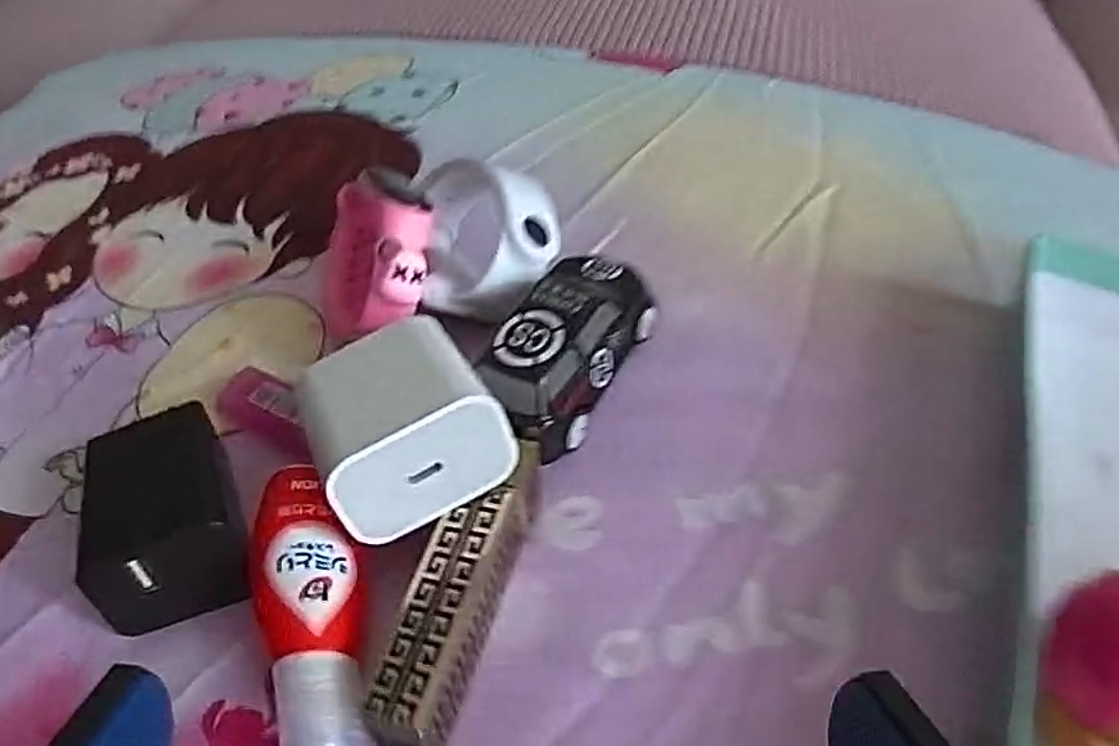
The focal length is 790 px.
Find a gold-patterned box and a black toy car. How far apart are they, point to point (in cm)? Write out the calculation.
Gold-patterned box: at (448, 628), depth ~ 16.2 cm
Black toy car: at (570, 351), depth ~ 20.4 cm
Difference in the image plane ~ 6.9 cm
Depth difference = 20.4 - 16.2 = 4.2 cm
Total distance = sqrt(difference in the image plane**2 + depth difference**2) = sqrt(6.9**2 + 4.2**2) = 8.1 cm
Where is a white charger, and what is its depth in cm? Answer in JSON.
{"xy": [409, 435], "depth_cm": 16.6}
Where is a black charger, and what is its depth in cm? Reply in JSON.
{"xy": [158, 531], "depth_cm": 17.5}
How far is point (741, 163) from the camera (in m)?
0.29
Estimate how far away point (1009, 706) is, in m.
0.12
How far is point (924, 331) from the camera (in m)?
0.22
